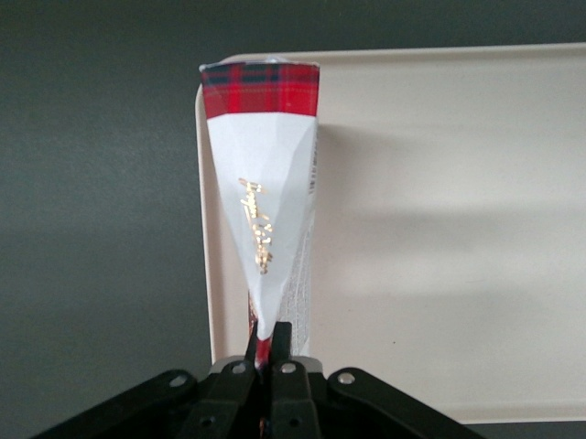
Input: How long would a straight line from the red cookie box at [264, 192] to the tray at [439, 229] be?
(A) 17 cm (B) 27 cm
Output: (A)
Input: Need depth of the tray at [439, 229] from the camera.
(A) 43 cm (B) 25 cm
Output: (B)
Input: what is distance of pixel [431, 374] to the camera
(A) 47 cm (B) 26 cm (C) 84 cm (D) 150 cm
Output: (B)
